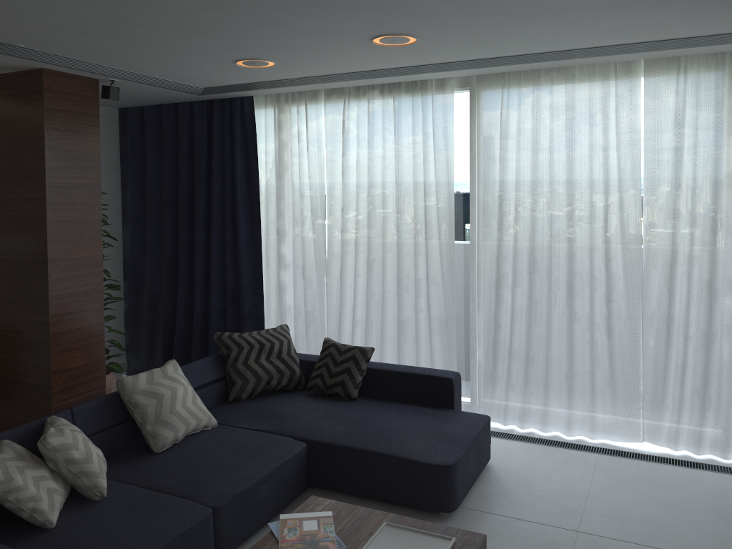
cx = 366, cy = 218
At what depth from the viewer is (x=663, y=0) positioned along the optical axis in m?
2.82

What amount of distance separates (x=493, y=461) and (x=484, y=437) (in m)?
0.31

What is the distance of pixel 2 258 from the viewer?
4.39 m

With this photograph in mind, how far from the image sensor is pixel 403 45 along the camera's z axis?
3603mm

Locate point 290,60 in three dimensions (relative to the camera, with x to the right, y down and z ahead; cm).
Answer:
(-48, -100, 399)

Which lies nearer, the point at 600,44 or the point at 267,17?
the point at 267,17

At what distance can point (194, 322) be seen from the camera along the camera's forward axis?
224 inches

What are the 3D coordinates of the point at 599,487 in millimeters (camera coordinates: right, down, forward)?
(1343, 1552, 3632)

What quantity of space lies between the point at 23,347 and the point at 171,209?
187 centimetres

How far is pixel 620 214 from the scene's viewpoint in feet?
13.7

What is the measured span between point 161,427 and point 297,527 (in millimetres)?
1216

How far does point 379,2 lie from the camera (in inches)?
111

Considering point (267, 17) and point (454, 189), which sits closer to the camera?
point (267, 17)

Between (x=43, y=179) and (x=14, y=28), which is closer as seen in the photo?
(x=14, y=28)

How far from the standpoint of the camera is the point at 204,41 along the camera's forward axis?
350 centimetres

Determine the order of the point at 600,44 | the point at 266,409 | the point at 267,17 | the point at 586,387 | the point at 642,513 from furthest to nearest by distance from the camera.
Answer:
the point at 586,387 > the point at 266,409 > the point at 600,44 > the point at 642,513 > the point at 267,17

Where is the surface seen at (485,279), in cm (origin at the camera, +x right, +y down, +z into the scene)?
(88, 45, 462)

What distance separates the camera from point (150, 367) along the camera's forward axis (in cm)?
605

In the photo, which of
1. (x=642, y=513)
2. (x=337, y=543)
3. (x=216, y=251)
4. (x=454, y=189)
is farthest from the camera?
(x=216, y=251)

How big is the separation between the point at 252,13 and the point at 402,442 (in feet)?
7.87

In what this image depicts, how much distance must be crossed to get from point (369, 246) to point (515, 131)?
1.44 metres

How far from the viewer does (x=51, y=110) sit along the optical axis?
421cm

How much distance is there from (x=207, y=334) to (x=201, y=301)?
0.32 m
